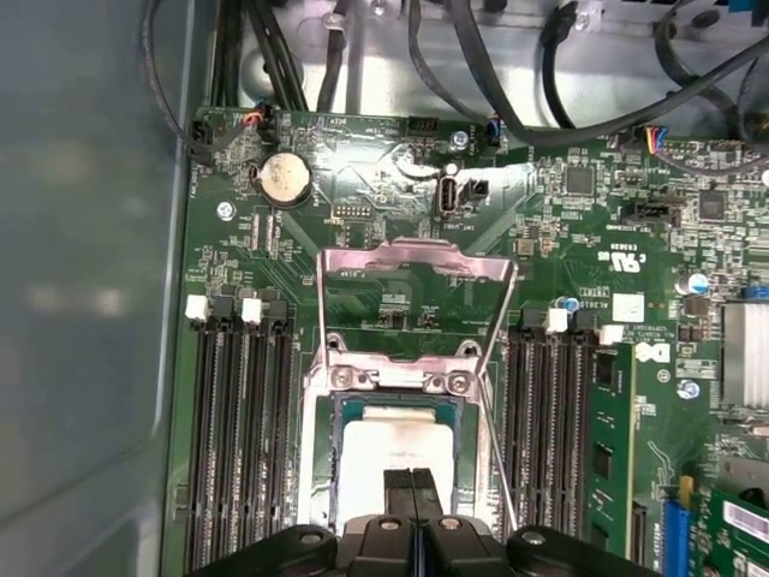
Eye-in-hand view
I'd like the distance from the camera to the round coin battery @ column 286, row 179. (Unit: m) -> It's 0.190 metres away.
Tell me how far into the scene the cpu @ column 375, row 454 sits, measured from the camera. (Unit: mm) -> 183 millimetres from the camera.
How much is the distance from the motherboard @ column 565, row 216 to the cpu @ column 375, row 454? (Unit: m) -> It comes to 0.124 metres.
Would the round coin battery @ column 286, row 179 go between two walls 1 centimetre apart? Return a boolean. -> False
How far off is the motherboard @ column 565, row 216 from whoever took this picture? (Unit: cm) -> Around 19.9 centimetres.
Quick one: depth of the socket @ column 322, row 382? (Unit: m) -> Its depth is about 0.190 metres.
